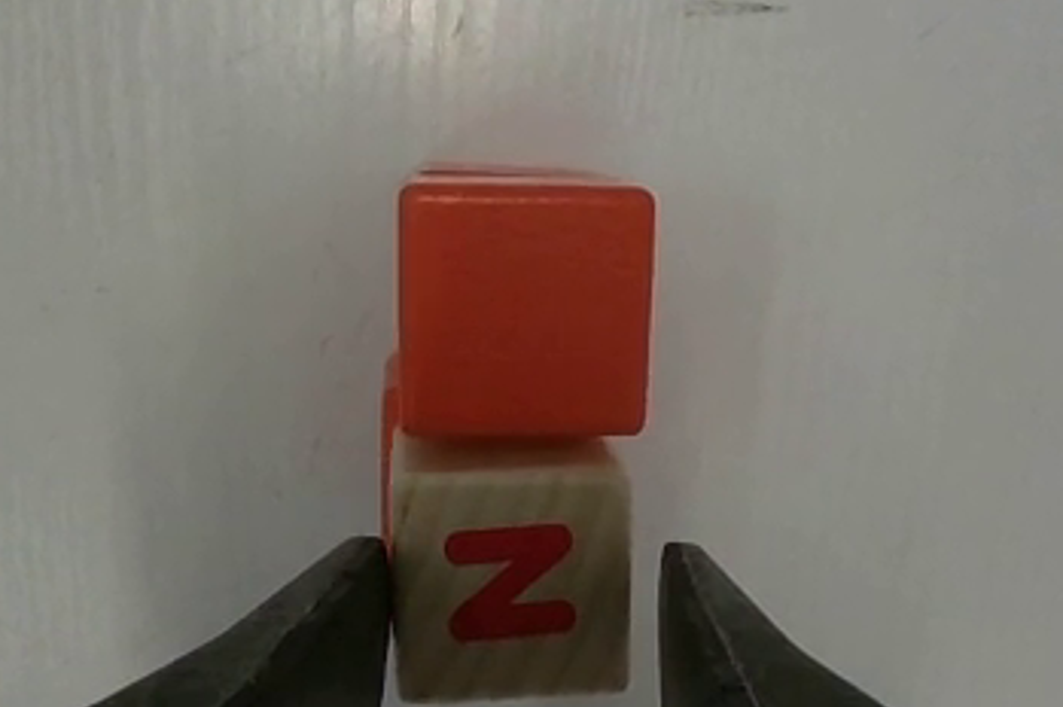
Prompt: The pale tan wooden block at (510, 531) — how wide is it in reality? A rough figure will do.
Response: 3 centimetres

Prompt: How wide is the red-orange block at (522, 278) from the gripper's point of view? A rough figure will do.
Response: 3 centimetres

